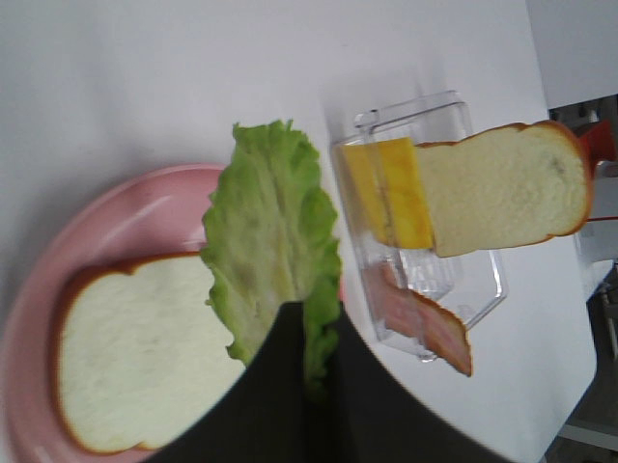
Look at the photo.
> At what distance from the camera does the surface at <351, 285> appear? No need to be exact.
Approx. 39 centimeters
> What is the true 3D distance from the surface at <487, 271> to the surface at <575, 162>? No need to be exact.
Approx. 14 centimeters
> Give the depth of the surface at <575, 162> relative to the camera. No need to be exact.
Approx. 37 centimeters
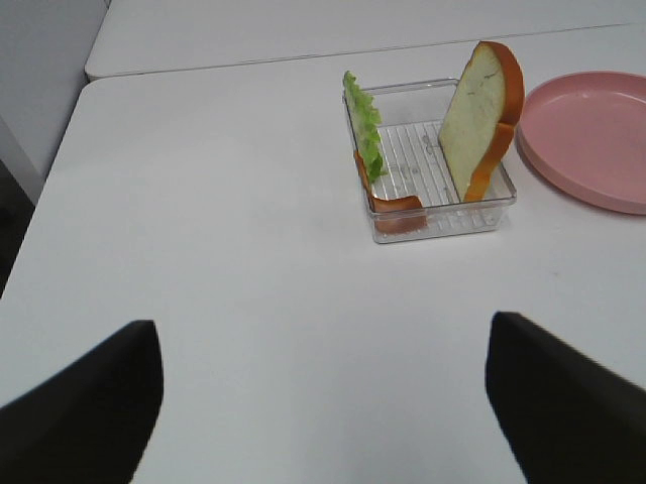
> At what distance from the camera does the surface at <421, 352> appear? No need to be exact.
Approx. 40 centimeters
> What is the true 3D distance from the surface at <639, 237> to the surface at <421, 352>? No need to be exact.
Approx. 24 centimeters
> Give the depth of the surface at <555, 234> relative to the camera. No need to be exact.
Approx. 48 centimeters
